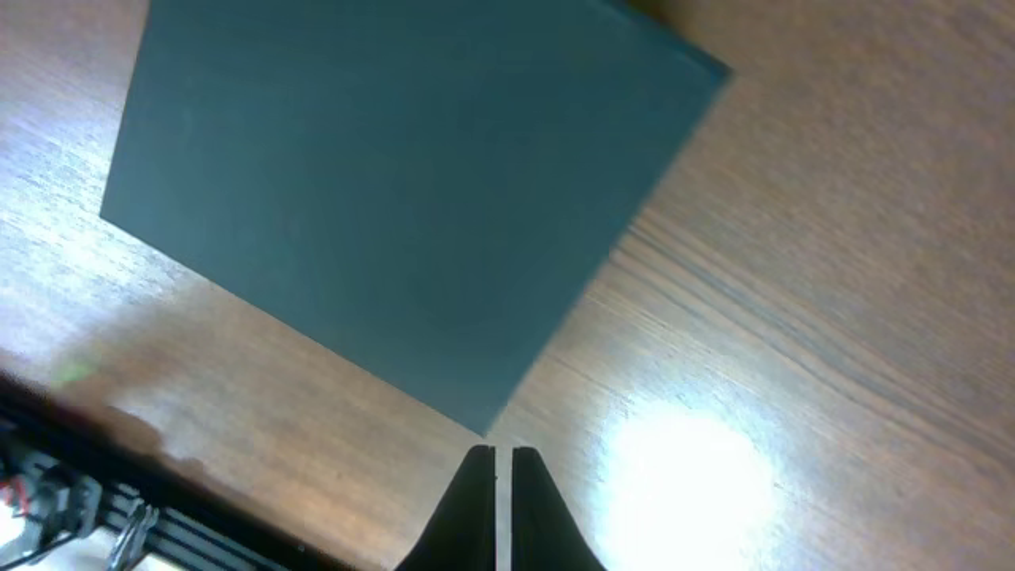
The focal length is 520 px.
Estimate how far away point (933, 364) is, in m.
0.281
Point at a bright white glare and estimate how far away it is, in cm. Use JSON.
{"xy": [689, 473], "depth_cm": 32.7}
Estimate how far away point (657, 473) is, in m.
0.330
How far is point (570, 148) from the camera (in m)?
0.191
